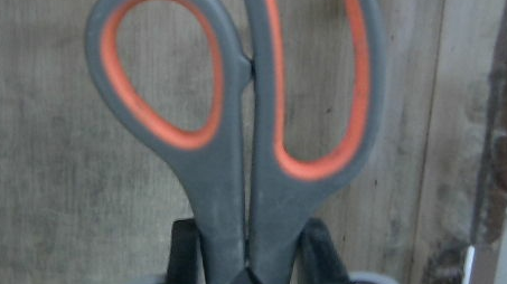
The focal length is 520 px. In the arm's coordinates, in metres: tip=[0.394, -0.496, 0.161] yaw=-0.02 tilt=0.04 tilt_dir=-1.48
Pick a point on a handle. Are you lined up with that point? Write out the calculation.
Handle: pixel (298, 183)
Spot straight below the gripper: (248, 252)
Error right in the picture ≈ 0.013 m
Error up in the picture ≈ 0.026 m
Picture right, in the arm's axes = (cos(yaw), sin(yaw)) = (cos(-0.02), sin(-0.02)) = (1.000, -0.020)
Picture up, in the arm's axes = (-sin(yaw), cos(yaw)) = (0.020, 1.000)
Move = error right × picture right + error up × picture up = 0.013 × (1.000, -0.020) + 0.026 × (0.020, 1.000) = (0.014, 0.026) m
Target = tip + move = (0.394, -0.496) + (0.014, 0.026) = (0.408, -0.470) m
Distance to move = √(0.014² + 0.026²) = 0.030 m
Lined up (within 0.02 m)? 0.030 ≥ 0.02, so no
